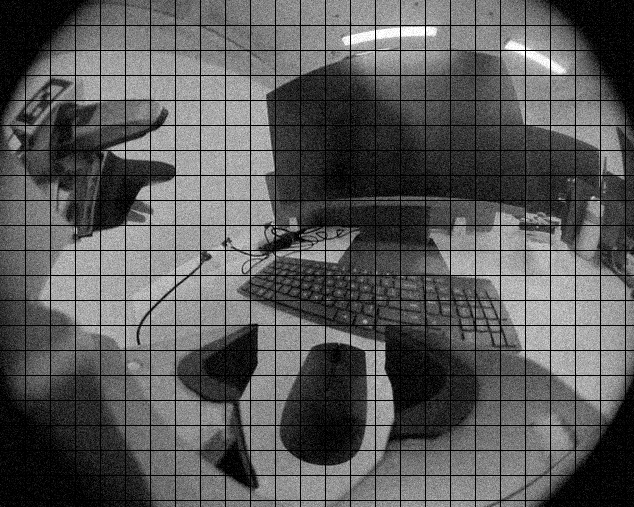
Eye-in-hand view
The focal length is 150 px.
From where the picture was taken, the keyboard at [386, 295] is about 18.9 centimetres away.
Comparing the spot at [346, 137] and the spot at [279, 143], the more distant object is the spot at [279, 143].
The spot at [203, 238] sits 59.0 centimetres from the camera.
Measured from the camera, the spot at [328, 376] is 10.0 centimetres away.
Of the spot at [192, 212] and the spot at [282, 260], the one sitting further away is the spot at [192, 212].
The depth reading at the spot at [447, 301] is 15.3 centimetres.
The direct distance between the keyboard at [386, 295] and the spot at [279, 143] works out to 38.6 centimetres.
